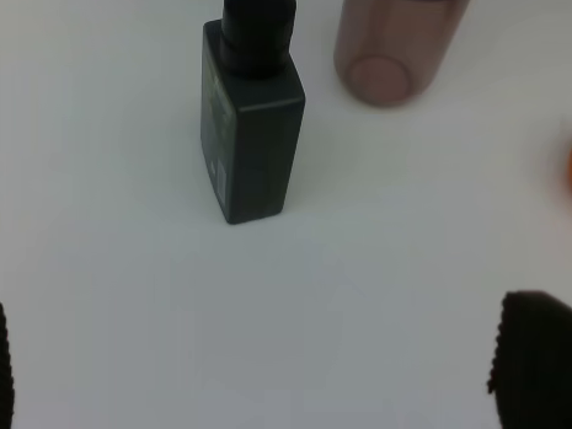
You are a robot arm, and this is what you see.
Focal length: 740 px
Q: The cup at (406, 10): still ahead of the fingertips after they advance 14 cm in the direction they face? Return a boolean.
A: true
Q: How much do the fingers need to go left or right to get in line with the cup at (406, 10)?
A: right 8.9 cm
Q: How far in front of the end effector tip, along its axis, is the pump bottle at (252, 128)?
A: 21.4 cm
